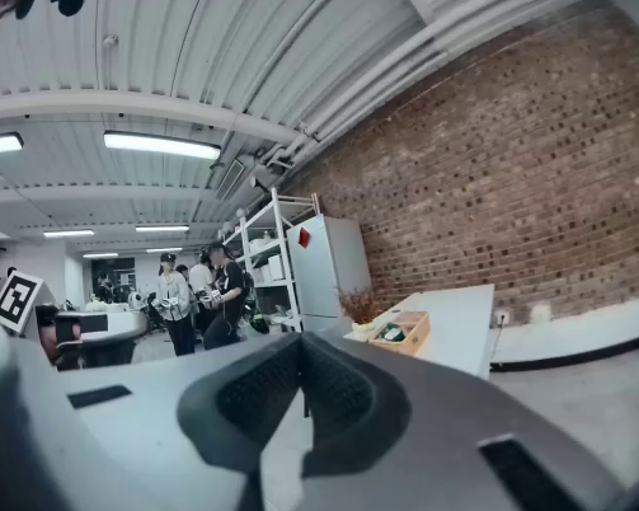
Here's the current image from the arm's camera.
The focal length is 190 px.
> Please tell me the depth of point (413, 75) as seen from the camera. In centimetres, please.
117 centimetres.
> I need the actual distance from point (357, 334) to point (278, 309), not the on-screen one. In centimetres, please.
150 centimetres.
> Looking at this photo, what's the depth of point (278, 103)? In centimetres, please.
172 centimetres.
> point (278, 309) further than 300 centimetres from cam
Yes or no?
No.
